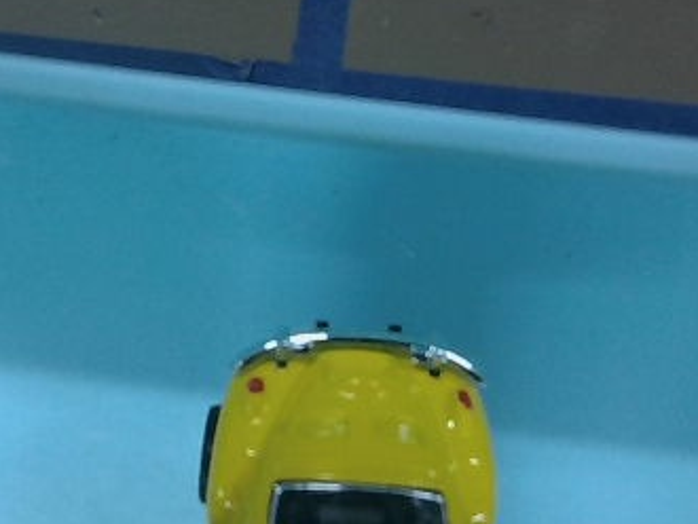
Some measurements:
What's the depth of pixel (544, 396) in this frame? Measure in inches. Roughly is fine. ~8 inches
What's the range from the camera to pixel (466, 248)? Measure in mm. ~206 millimeters
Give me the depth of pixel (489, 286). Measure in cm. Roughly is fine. ~21 centimeters
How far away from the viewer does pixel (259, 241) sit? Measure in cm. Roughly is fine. ~20 centimeters
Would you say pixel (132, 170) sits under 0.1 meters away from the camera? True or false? False
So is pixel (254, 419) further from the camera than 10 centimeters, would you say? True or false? True
